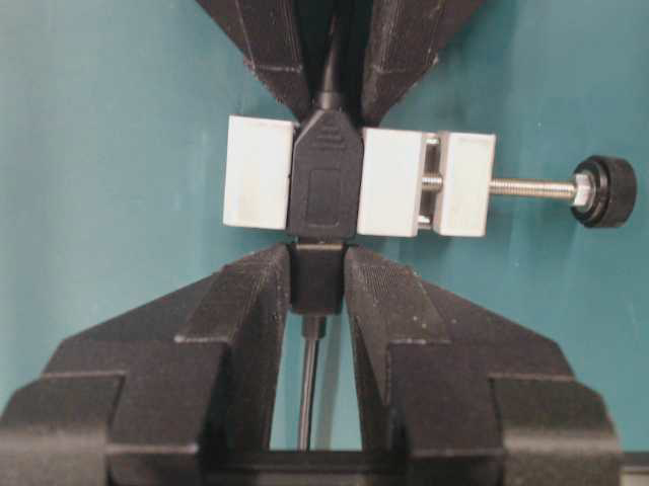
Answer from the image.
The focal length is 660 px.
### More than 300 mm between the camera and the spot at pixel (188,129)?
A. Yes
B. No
B

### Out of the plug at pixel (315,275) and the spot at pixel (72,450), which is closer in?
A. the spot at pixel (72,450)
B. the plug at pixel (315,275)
A

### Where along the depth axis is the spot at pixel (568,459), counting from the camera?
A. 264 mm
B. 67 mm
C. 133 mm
B

